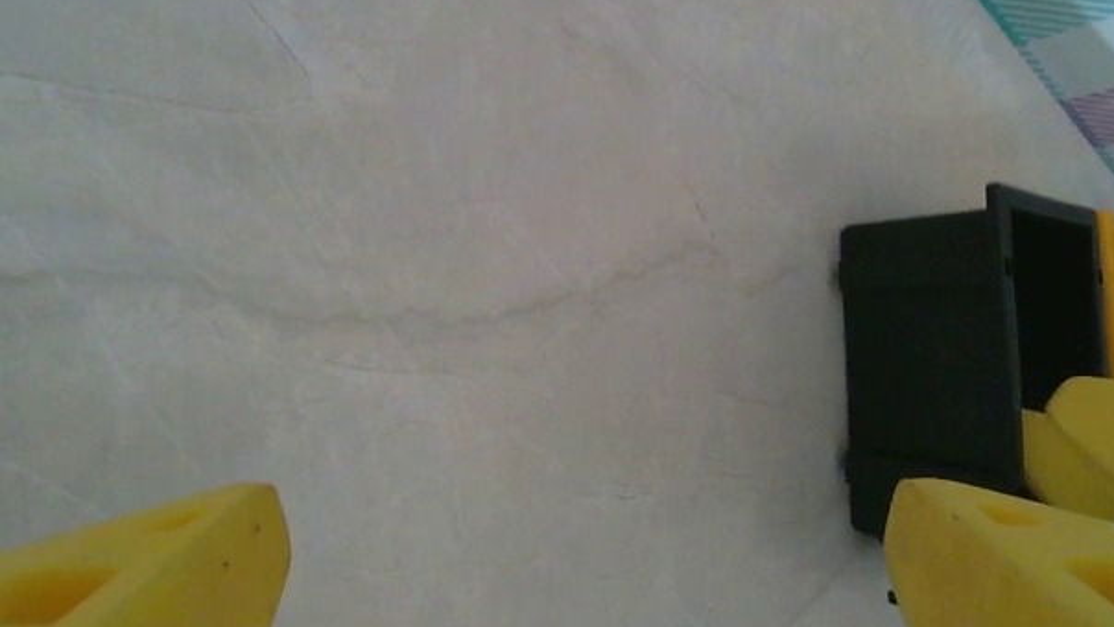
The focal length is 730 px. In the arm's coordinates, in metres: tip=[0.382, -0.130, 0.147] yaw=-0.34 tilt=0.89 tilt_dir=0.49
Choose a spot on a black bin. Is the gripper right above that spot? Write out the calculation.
Black bin: pixel (932, 356)
Spot straight below the gripper: (270, 440)
Offset right in the image ≈ 0.258 m
Offset up in the image ≈ 0.021 m
Image right, in the arm's axes = (cos(yaw), sin(yaw)) = (cos(-0.34), sin(-0.34)) = (0.943, -0.333)
Image up, in the arm's axes = (-sin(yaw), cos(yaw)) = (0.333, 0.943)
Move = offset right × image right + offset up × image up = 0.258 × (0.943, -0.333) + 0.021 × (0.333, 0.943) = (0.250, -0.066) m
Goal = tip + move = (0.382, -0.130) + (0.250, -0.066) = (0.632, -0.196) m
Length of the move = √(0.250² + (-0.066)²) = 0.259 m
Lined up (within 0.02 m)? 0.259 ≥ 0.02, so no
